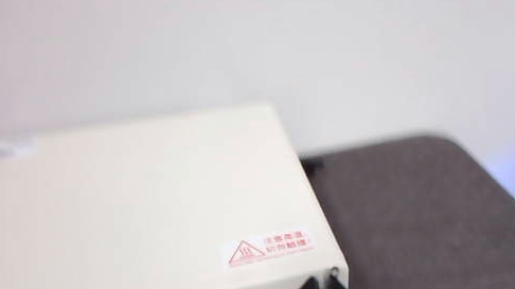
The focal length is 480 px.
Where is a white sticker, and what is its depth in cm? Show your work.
Location: (247, 250)
Opposite edges: (222, 255), (310, 237)
Apparent span = √((310 − 222)² + (255 − 237)²) = 90 px
Actual span ≈ 5.3 cm
Depth = focal length × actual span / apparent span = 480 × 5.3 / 90 = 28.3 cm
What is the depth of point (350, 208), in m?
0.627
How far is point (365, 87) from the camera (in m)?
0.691
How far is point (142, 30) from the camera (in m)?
0.541
